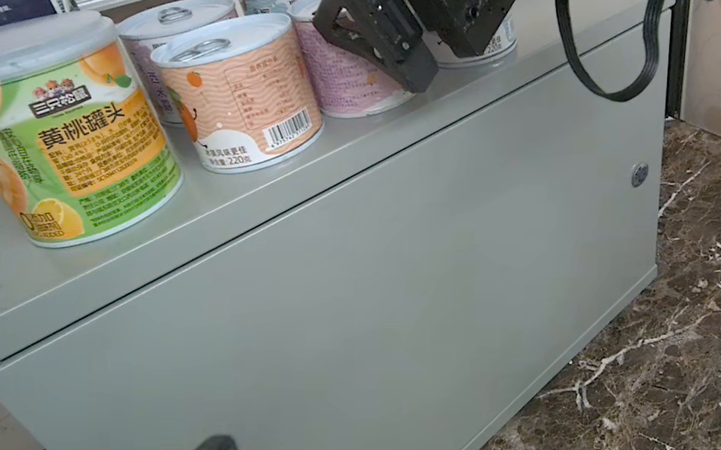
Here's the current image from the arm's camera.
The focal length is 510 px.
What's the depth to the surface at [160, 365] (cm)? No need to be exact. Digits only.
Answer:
31
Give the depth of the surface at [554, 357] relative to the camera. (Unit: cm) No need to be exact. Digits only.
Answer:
53
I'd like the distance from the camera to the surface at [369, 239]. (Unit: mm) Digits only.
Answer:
346
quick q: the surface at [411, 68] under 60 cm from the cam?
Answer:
yes
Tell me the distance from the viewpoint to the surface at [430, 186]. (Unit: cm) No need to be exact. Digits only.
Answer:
35
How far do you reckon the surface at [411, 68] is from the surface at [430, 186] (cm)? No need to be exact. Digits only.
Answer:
12
